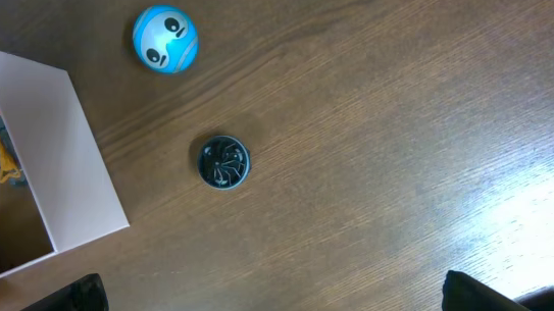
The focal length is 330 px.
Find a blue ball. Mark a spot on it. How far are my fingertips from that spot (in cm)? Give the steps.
Where the fingertips would meet: pixel (264, 292), depth ≈ 9.5 cm
Blue ball: pixel (164, 36), depth ≈ 28.8 cm
Ahead = object depth - fingertip depth = 28.8 - 9.5 = 19.3 cm
Right of the fingertips ≈ -8.8 cm
Down from the fingertips ≈ -15.3 cm
Straight-line distance = √(ahead² + right² + down²) = √(19.3² + (-8.8)² + (-15.3)²) = 26.2 cm
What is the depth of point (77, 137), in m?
0.35
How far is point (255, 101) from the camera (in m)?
0.34
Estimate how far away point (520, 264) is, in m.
0.30
